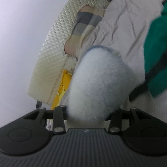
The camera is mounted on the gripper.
Q: How long would a straight line from the plaid pillow at (x=85, y=23) to the spot at (x=58, y=78) be?
A: 76.2 centimeters
Q: How long would a straight line from the spot at (x=45, y=97) to the spot at (x=36, y=30) be?
A: 95.3 centimeters
Q: How long would a straight line from the spot at (x=119, y=10) to the spot at (x=83, y=16) be?
A: 51.2 centimeters
Q: How long would a straight line from the spot at (x=156, y=20) to the spot at (x=36, y=69) be?
A: 129.1 centimeters
Q: The spot at (x=58, y=78) vs the plaid pillow at (x=85, y=23), which is nearer the lens?
A: the plaid pillow at (x=85, y=23)
Q: In this picture, how far from the camera is the spot at (x=119, y=10)?
A: 53.4 centimeters
